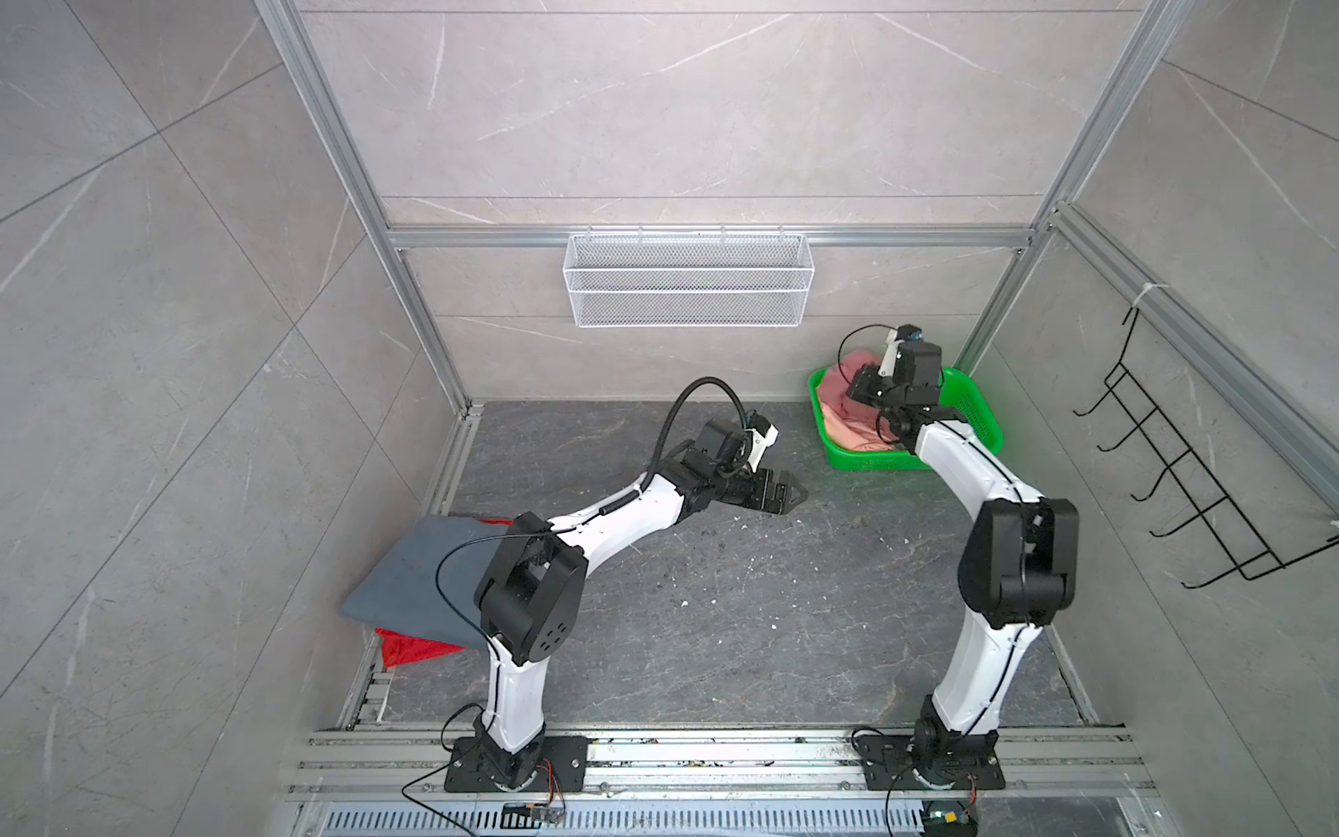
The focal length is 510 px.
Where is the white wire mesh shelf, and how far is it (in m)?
(653, 287), 0.955 m
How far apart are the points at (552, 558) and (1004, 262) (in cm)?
101.4
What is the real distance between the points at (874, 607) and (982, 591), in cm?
39.4
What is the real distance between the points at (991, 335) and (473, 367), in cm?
116.7
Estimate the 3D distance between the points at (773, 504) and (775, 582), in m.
0.231
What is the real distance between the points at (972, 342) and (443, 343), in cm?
117.4
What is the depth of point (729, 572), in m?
0.950
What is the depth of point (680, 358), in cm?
117.7
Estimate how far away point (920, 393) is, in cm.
74.3
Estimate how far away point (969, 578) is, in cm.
56.5
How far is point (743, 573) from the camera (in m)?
0.950
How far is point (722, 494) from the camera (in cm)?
74.9
